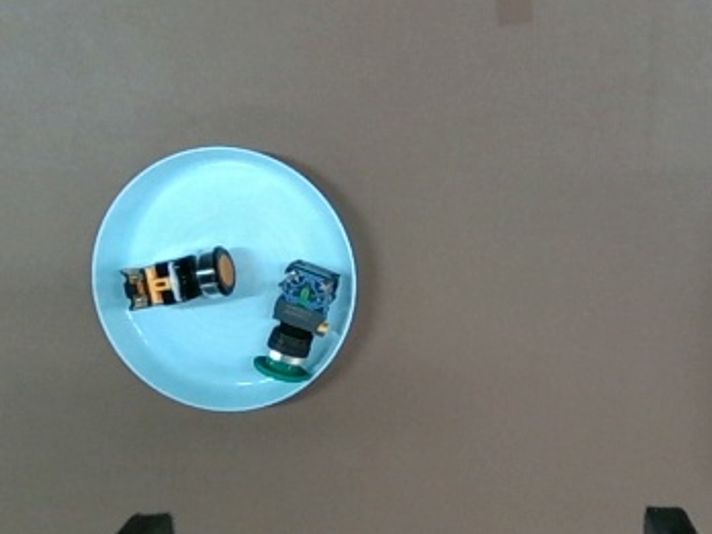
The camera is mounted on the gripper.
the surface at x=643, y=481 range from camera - 55.2cm
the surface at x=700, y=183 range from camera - 51.5cm
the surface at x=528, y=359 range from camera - 55.5cm
